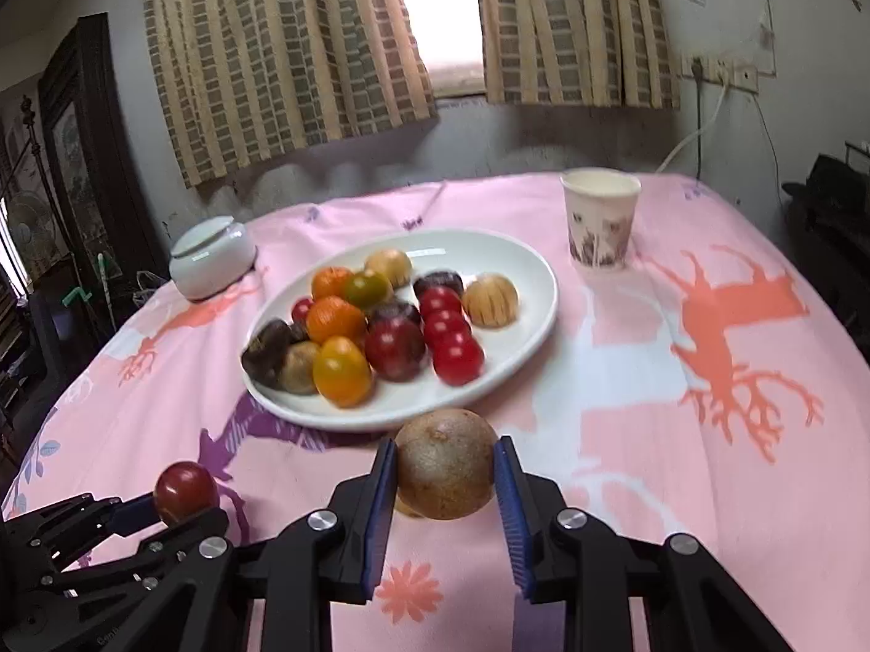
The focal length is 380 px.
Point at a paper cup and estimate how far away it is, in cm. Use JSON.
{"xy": [602, 196], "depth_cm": 26.3}
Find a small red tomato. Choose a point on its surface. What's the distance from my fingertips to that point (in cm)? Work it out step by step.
Where the fingertips would meet: pixel (451, 457), depth ~ 12.9 cm
Small red tomato: pixel (458, 365), depth ~ 22.9 cm
Ahead = object depth - fingertip depth = 22.9 - 12.9 = 10.0 cm
Right of the fingertips ~ 0.5 cm
Down from the fingertips ~ -2.9 cm
Distance = sqrt(ahead**2 + right**2 + down**2) = sqrt(10.0**2 + 0.5**2 + (-2.9)**2) = 10.4 cm
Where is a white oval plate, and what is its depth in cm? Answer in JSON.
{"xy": [472, 254], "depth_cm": 35.6}
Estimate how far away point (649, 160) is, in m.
0.834
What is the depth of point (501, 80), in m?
0.701
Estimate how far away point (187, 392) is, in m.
0.297
